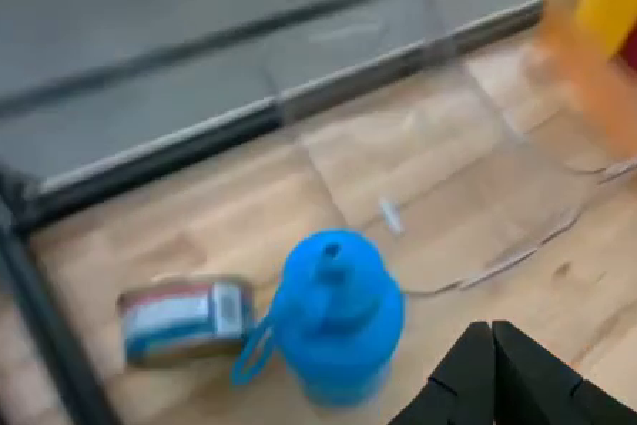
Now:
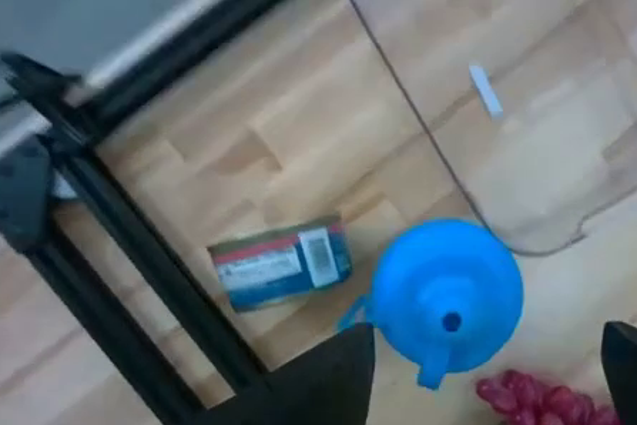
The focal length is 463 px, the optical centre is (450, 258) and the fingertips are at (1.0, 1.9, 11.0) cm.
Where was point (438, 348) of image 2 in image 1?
[318, 291]
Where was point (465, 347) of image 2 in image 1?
[346, 298]
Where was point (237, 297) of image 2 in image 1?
[136, 338]
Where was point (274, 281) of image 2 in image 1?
[179, 322]
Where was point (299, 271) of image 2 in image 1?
[206, 316]
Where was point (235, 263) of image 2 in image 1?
[145, 304]
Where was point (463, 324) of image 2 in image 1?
[342, 253]
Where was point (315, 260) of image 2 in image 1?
[223, 308]
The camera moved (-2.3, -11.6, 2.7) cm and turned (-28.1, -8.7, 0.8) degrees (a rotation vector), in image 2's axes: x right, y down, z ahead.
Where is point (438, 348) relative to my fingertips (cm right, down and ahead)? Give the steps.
In image 1: (318, 291)
Lens distortion: small
Without the rotation = (318, 291) rotated by (28.1, 8.7, -0.8) degrees = (383, 56)
Disparity in y = 56 - 348 = -292 px
Pixels from centre = 56 - 258 = -202 px
Depth = (focal length * move down - pixels from centre * move ahead) / disparity = (463 * (-11.6) - (-202) * 2.7) / (-292) = (-5370.8 - (-545.4)) / (-292) = -4825.4 / (-292) = 16.5 cm
Right of the camera = (x - centre x) * depth / focal length = (438 - 450) * 16.5 / 463 = -0.4 cm
Down from the camera = (y - centre y) * depth / focal length = (348 - 258) * 16.5 / 463 = 3.2 cm
From the fingertips = (right, down, depth) - fingertips = (-0.4, 3.2, 16.5) - (1.0, 1.9, 11.0) = (-1.4, 1.3, 5.5) cm
If I closed now, would that point be between the fingertips? no
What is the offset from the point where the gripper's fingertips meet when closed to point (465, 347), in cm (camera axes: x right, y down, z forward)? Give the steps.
In image 1: (346, 298)
Lens distortion: small
Without the rotation = (346, 298) rotated by (28.1, 8.7, -0.8) degrees = (413, 62)
Disparity in y = 62 - 347 = -285 px
Pixels from centre = 62 - 258 = -196 px
Depth = (focal length * move down - pixels from centre * move ahead) / disparity = (463 * (-11.6) - (-196) * 2.7) / (-285) = (-5370.8 - (-529.2)) / (-285) = -4841.6 / (-285) = 17.0 cm
Right of the camera = (x - centre x) * depth / focal length = (465 - 450) * 17.0 / 463 = 0.6 cm
Down from the camera = (y - centre y) * depth / focal length = (347 - 258) * 17.0 / 463 = 3.3 cm
From the fingertips = (right, down, depth) - fingertips = (0.6, 3.3, 17.0) - (1.0, 1.9, 11.0) = (-0.4, 1.4, 6.0) cm
If I closed now, would that point be between the fingertips? no
